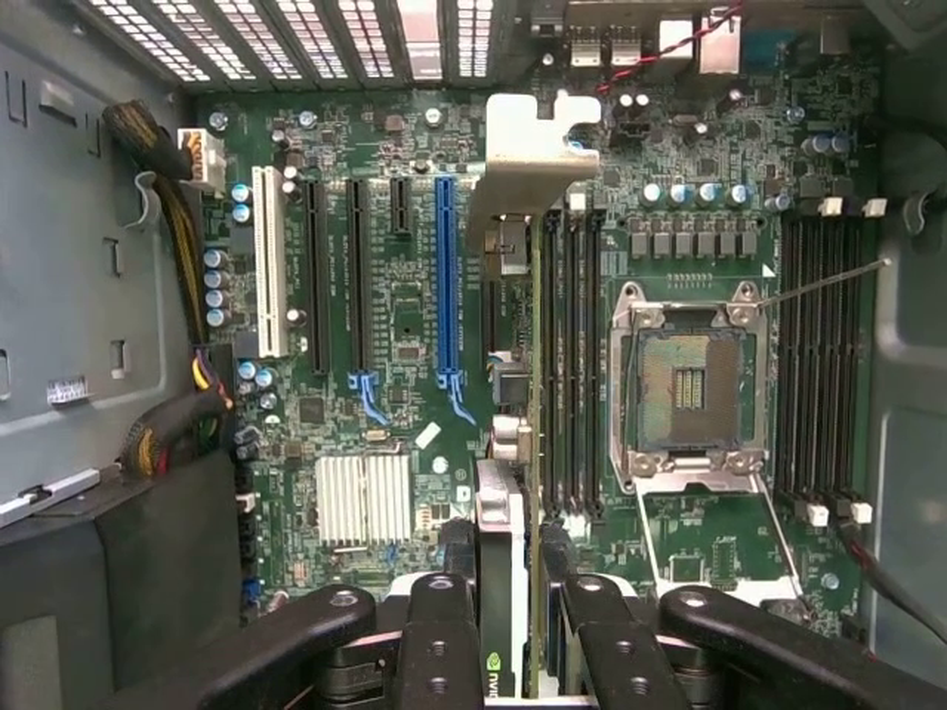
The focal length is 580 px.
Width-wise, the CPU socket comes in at 8 cm.
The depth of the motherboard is 28 cm.
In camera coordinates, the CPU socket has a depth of 28 cm.
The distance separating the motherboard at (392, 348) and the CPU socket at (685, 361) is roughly 14 cm.
